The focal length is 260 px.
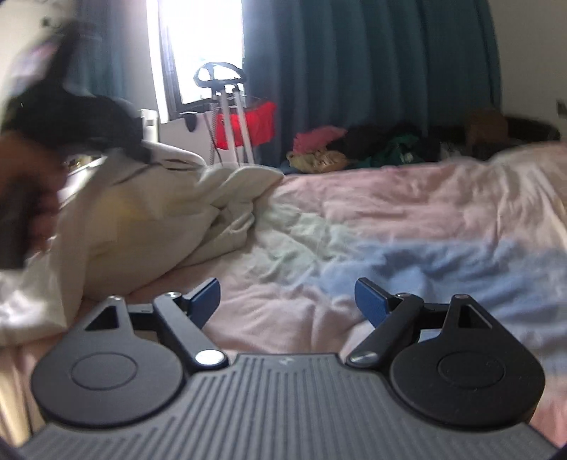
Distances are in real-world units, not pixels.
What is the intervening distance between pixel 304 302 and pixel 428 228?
20.1 centimetres

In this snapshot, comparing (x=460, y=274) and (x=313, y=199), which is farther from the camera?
(x=313, y=199)

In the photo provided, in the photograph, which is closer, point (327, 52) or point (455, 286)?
point (455, 286)

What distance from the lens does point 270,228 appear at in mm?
438

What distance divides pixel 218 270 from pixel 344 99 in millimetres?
1527

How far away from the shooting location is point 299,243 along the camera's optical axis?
1.251 feet

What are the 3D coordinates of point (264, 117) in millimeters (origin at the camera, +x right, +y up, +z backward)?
(-126, 551, -1268)

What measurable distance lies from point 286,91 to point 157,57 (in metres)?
1.177

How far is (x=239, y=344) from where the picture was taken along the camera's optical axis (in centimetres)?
23.5

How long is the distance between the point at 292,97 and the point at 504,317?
164.8 centimetres

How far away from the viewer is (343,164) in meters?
1.178

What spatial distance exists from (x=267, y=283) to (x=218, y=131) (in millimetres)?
1112

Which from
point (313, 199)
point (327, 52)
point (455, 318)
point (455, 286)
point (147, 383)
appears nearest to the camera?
point (147, 383)

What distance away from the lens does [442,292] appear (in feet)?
0.757

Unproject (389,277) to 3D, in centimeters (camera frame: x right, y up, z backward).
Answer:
(10.9, -5.7, -27.2)

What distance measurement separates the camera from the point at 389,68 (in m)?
1.383

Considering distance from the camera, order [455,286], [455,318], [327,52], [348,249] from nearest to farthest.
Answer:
1. [455,318]
2. [455,286]
3. [348,249]
4. [327,52]

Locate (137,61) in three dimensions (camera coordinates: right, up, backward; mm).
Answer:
(-1296, 1391, -1648)

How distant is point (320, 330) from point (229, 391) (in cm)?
20.4

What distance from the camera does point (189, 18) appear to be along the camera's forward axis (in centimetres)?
145.4

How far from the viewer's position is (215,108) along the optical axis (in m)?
1.151

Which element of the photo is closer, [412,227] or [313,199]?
[412,227]

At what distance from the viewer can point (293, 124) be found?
161.6cm
